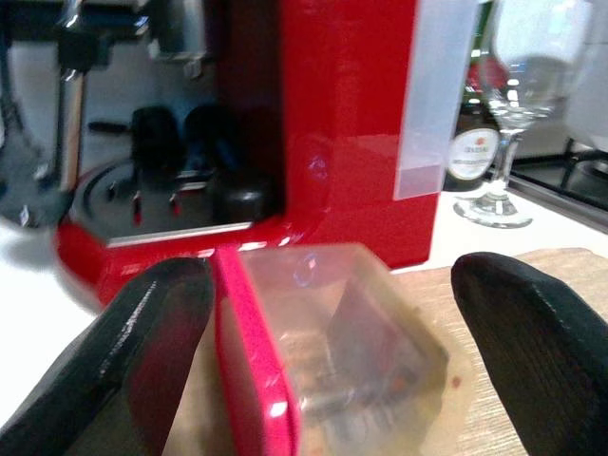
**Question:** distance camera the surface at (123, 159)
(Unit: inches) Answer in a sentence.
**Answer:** From the lens, the surface at (123, 159) is about 16 in away.

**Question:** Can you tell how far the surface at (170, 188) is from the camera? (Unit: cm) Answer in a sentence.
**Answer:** The distance from the camera to the surface at (170, 188) is 30 cm.

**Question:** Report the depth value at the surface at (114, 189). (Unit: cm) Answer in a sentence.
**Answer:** From where the picture was taken, the surface at (114, 189) is about 30 cm away.

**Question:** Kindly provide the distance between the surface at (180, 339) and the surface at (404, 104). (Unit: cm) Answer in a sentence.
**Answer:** The surface at (180, 339) and the surface at (404, 104) sit about 19 cm from each other.

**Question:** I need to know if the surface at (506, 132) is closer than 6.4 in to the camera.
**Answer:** no

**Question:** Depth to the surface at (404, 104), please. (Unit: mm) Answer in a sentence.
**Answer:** Looking through the camera, the surface at (404, 104) is about 217 mm away.

